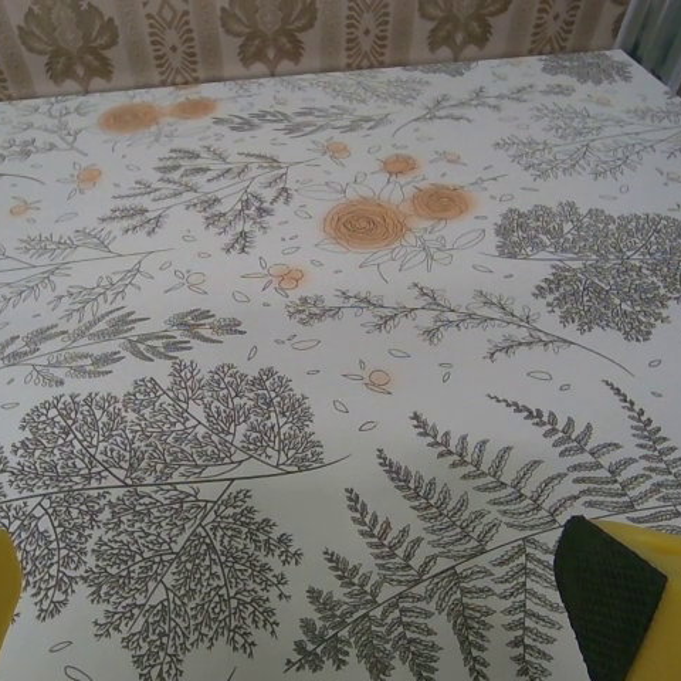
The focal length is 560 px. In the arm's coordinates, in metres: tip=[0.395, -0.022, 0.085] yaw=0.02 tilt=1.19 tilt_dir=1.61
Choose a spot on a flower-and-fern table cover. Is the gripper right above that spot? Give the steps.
Flower-and-fern table cover: at (283, 358)
Where the gripper would land: (305, 659)
Error right in the picture ≈ -0.005 m
Error up in the picture ≈ 0.104 m
Picture right, in the arm's axes = (cos(yaw), sin(yaw)) = (cos(0.02), sin(0.02)) = (1.000, 0.020)
Picture up, in the arm's axes = (-sin(yaw), cos(yaw)) = (-0.020, 1.000)
Move = error right × picture right + error up × picture up = -0.005 × (1.000, 0.020) + 0.104 × (-0.020, 1.000) = (-0.007, 0.104) m
Target = tip + move = (0.395, -0.022) + (-0.007, 0.104) = (0.388, 0.082) m
Length of the move = √((-0.007)² + 0.104²) = 0.104 m
Lined up (within 0.02 m)? 0.104 ≥ 0.02, so no
